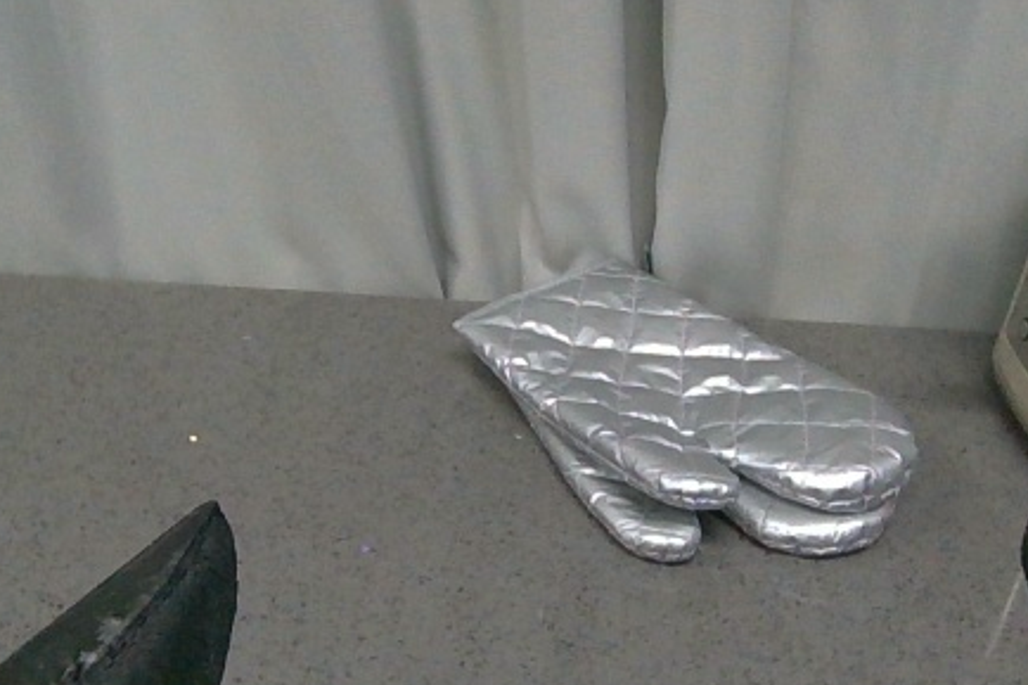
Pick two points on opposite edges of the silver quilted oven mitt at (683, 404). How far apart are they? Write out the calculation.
Physical size ≈ 26.9 cm
Edges: (495, 304), (886, 512)
Size in pixels = √((886 − 495)² + (512 − 304)²) = 443 px
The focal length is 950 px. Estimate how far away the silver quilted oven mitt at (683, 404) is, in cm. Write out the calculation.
Distance from the camera = focal length × physical size ÷ size in pixels = 950 × 26.9 ÷ 443 = 57.7 cm
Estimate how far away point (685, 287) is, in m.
0.669
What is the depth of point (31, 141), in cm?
65.8
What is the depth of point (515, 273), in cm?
69.8
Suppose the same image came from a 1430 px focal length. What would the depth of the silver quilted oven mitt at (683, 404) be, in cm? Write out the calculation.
Distance from the camera = focal length × physical size ÷ size in pixels = 1430 × 26.9 ÷ 443 = 86.8 cm
